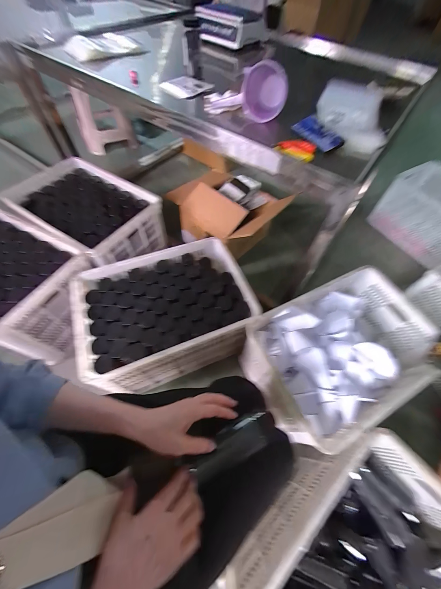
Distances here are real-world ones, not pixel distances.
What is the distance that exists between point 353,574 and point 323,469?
0.29 meters

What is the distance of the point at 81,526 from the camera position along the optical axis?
0.28 metres

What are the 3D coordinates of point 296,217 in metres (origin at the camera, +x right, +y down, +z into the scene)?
(0.502, -0.506, 1.457)

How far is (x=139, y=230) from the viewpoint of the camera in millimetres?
1074

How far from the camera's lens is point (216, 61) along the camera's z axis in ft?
3.69

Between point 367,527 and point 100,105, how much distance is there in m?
2.61

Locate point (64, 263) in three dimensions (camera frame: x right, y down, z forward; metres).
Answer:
(-0.592, -0.120, 0.886)

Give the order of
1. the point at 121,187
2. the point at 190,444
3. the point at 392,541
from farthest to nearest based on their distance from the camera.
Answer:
the point at 121,187, the point at 392,541, the point at 190,444

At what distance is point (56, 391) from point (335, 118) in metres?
1.00

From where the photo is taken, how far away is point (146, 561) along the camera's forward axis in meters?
0.28

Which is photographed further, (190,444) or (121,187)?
(121,187)

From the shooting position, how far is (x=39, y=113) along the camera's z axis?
1.32m

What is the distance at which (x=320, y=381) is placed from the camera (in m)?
0.72

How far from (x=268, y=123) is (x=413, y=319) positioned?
85.1cm

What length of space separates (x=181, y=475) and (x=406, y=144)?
2.03 metres

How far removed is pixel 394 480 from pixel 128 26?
79.21 inches

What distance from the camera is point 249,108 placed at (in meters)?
0.77

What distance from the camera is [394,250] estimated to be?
4.408ft

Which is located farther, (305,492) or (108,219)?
(108,219)

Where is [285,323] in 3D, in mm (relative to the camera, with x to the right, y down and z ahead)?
(236, 104, 805)

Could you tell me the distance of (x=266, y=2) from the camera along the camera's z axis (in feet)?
3.82

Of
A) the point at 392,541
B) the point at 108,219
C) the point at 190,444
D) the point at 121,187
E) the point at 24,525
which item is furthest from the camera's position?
the point at 121,187
